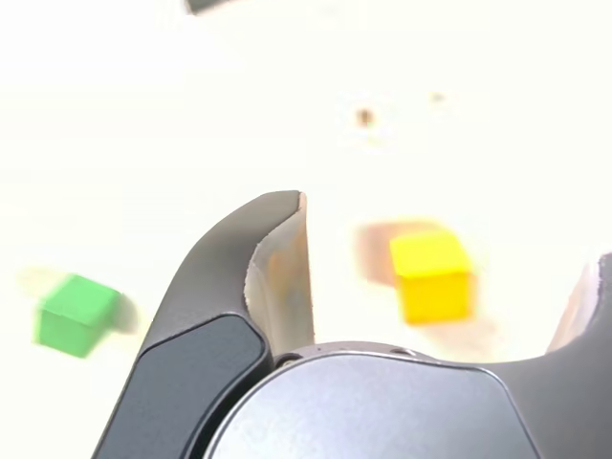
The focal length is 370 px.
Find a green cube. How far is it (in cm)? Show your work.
Location: (75, 313)
Edges: (63, 351), (88, 279)
Span in the image = √((88 − 63)² + (351 − 279)²) = 76 px
Actual span ≈ 5.3 cm
Depth = focal length × actual span ÷ span in the image = 370 × 5.3 ÷ 76 = 25.8 cm
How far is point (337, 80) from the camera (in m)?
0.206
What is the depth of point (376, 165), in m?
0.227
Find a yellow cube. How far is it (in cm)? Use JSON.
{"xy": [430, 274], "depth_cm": 21.8}
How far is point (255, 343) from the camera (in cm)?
6.7
